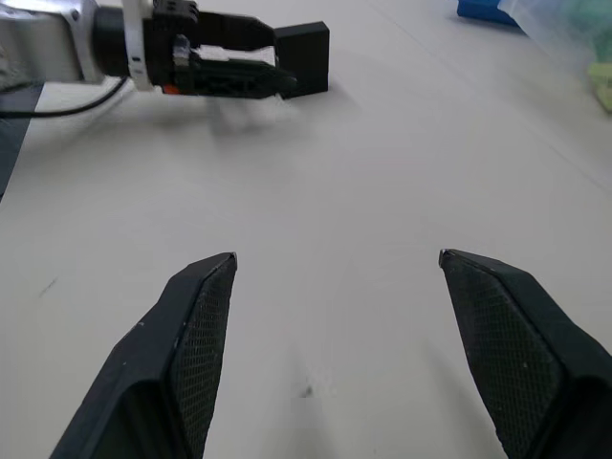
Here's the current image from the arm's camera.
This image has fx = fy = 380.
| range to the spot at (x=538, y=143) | 27.2 centimeters |
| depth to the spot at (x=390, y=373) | 16.0 centimeters |
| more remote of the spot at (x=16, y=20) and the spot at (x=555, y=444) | The spot at (x=16, y=20) |
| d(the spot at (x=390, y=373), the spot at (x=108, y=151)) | 24.2 centimeters |
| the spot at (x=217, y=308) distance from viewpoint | 8.4 centimeters |
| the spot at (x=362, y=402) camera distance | 15.3 centimeters |
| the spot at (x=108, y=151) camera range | 27.3 centimeters |
